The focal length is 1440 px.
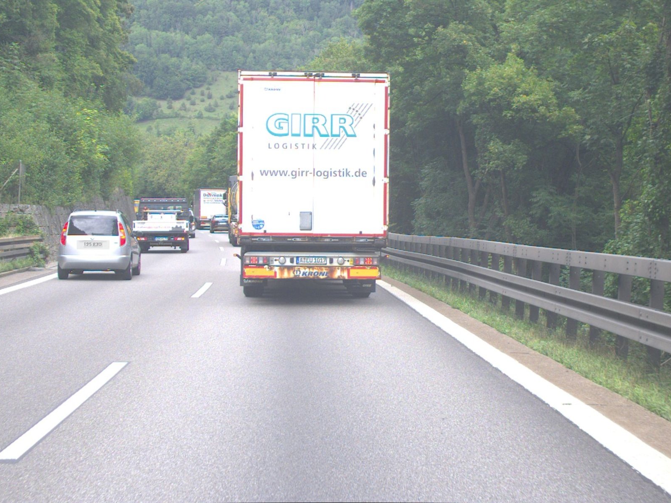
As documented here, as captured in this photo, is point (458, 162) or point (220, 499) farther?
point (458, 162)

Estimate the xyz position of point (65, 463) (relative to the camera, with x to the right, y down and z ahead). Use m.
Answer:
(-1.64, 1.27, 8.70)

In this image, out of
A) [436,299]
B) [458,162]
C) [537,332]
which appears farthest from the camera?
[458,162]

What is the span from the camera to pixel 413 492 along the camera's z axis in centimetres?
789

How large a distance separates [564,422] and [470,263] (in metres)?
15.4

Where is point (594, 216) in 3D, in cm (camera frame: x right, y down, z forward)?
(781, -107, 4336)

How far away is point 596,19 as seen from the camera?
39.2 metres

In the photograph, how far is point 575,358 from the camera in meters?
15.2

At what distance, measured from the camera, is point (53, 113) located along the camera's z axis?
48.9 meters

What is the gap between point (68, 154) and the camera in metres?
46.0

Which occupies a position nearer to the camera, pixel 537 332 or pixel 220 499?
pixel 220 499

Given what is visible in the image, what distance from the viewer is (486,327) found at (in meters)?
19.7

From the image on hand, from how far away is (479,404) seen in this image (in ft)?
38.0

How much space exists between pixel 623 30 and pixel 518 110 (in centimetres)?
872

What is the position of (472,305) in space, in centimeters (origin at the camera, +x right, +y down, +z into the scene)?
(228, 89, 2388)

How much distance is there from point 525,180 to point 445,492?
4195 cm

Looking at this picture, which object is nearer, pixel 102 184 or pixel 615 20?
pixel 615 20

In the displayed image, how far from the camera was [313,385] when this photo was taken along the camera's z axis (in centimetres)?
1276

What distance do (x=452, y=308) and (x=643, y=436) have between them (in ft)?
45.7

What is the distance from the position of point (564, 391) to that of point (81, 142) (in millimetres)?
41970

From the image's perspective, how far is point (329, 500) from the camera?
7645mm

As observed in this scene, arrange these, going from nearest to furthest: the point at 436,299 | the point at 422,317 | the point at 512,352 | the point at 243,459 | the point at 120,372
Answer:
the point at 243,459 → the point at 120,372 → the point at 512,352 → the point at 422,317 → the point at 436,299

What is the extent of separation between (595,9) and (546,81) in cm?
463
